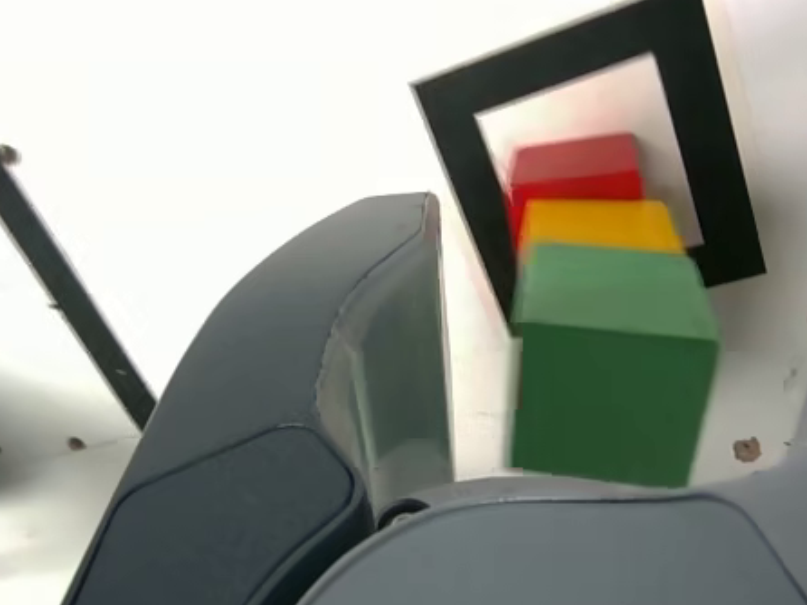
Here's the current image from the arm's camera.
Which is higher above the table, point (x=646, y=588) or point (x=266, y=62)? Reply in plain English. Point (x=646, y=588) is higher.
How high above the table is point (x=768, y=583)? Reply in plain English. Its height is 20.2cm.
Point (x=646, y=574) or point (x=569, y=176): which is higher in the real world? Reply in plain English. Point (x=646, y=574) is higher.
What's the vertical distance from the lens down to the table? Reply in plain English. It's 24.4cm up.
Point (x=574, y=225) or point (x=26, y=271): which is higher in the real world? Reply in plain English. It's point (x=574, y=225).
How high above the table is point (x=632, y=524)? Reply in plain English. Its height is 19.8cm.
